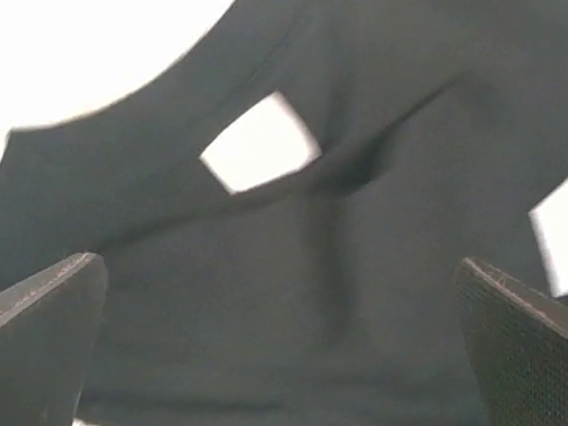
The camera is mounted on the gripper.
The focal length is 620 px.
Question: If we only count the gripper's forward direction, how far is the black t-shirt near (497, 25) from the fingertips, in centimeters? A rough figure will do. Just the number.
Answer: 15

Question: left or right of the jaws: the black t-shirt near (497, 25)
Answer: right

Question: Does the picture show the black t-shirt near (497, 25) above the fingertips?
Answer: yes

